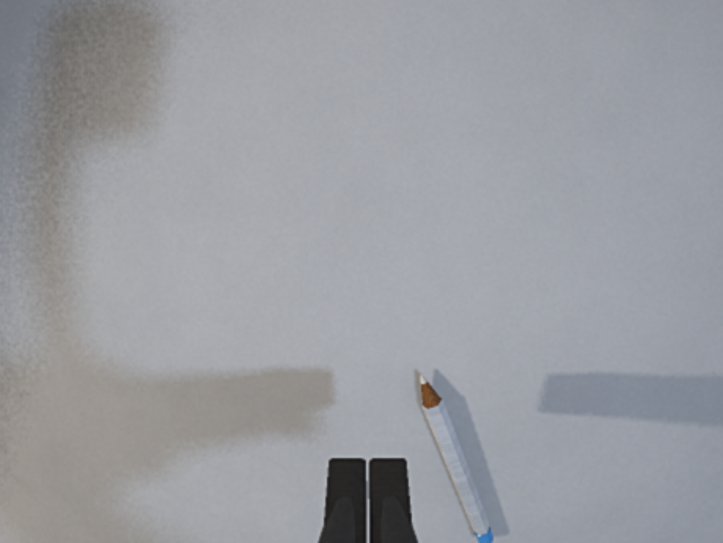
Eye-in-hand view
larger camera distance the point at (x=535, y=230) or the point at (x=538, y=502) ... the point at (x=538, y=502)
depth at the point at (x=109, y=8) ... 5.1 inches
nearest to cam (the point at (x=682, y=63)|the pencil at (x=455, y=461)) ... the point at (x=682, y=63)
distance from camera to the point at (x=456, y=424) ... 7.4 inches
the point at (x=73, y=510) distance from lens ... 8.8 inches
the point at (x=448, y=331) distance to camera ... 6.8 inches
